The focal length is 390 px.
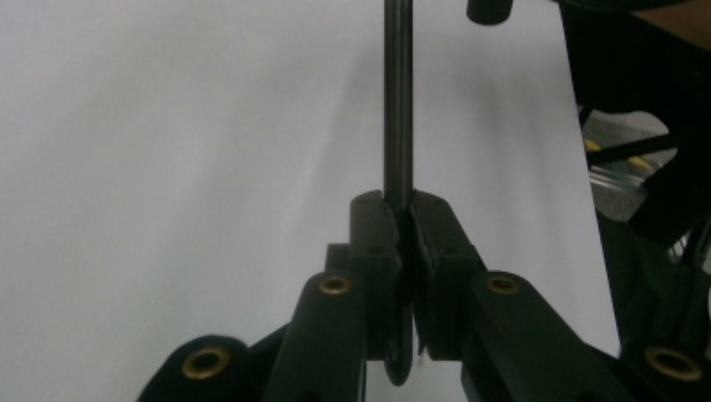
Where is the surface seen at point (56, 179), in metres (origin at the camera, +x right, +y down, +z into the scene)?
(-0.142, -0.010, 0.183)

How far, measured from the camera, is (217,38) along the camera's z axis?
0.900ft

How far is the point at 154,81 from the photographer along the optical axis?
0.235 meters

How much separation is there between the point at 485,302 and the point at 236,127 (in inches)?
7.73

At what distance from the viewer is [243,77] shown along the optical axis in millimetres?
255

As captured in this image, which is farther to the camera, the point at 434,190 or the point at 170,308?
the point at 434,190

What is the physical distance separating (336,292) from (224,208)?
0.138m

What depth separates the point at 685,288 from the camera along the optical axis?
317 millimetres

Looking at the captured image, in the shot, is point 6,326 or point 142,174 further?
point 142,174

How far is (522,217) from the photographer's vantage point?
0.226m

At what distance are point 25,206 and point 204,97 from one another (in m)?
0.107

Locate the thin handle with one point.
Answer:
[395, 93]

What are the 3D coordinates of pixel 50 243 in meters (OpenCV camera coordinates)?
(-0.129, 0.018, 0.164)

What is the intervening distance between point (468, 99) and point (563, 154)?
0.078 m

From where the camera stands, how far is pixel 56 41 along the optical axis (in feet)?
0.785

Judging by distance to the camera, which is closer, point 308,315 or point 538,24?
point 308,315

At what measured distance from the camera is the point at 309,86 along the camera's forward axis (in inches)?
10.32

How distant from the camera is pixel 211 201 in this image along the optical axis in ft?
0.632
